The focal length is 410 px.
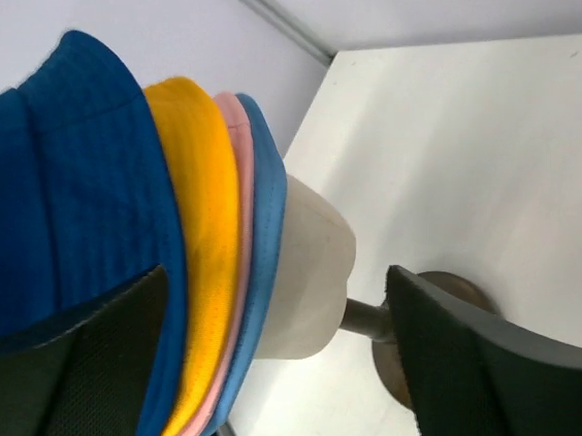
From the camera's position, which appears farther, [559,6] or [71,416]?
[559,6]

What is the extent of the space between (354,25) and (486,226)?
43.7 centimetres

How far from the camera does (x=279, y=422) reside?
23.50 inches

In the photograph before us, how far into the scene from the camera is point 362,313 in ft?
1.231

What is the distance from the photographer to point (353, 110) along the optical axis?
2.370 ft

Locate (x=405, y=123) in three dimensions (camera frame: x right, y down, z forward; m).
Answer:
(0.172, -0.143, 0.613)

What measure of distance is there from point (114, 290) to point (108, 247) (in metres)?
0.061

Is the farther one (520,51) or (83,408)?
(520,51)

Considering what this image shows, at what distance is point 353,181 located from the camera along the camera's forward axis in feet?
2.157

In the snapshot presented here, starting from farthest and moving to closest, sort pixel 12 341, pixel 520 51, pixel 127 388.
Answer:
pixel 520 51
pixel 127 388
pixel 12 341

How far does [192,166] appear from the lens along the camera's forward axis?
0.176 metres

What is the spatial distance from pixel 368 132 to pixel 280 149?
288 millimetres

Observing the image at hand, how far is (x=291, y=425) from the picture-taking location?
0.576 meters

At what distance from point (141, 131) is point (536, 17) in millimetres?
507

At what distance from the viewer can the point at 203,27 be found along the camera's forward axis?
755mm

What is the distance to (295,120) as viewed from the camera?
0.910 metres

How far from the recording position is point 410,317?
12.2cm

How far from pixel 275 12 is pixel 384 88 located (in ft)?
0.942

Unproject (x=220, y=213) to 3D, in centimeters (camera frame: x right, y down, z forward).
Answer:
(-3.0, -0.2, 17.4)

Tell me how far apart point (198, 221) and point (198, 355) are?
5.8 centimetres

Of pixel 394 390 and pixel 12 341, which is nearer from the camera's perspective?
pixel 12 341

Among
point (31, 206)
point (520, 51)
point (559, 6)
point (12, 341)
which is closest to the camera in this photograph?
point (12, 341)

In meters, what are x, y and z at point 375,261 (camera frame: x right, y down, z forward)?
(0.117, 0.060, 0.564)
